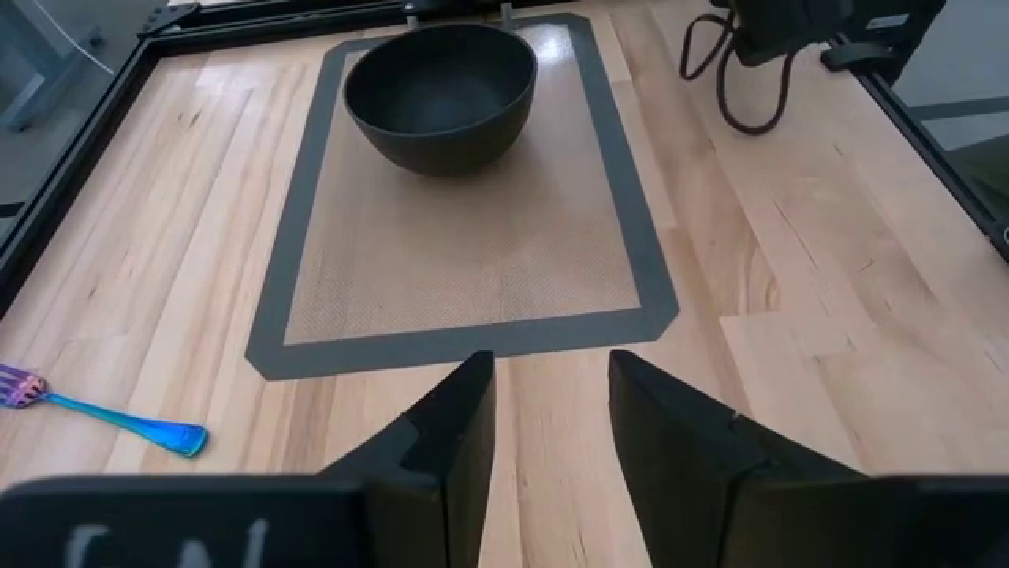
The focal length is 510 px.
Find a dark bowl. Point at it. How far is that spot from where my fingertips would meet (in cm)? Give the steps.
Where the fingertips would meet: at (556, 378), depth ≈ 11.0 cm
Dark bowl: at (439, 87), depth ≈ 45.2 cm
Ahead = object depth − fingertip depth = 45.2 − 11.0 = 34.2 cm
Right of the fingertips ≈ -7.2 cm
Down from the fingertips ≈ -19.8 cm
Total distance = √(ahead² + right² + down²) = √(34.2² + (-7.2)² + (-19.8)²) = 40.2 cm
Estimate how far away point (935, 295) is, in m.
0.33
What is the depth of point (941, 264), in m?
0.34
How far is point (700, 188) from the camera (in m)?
0.40
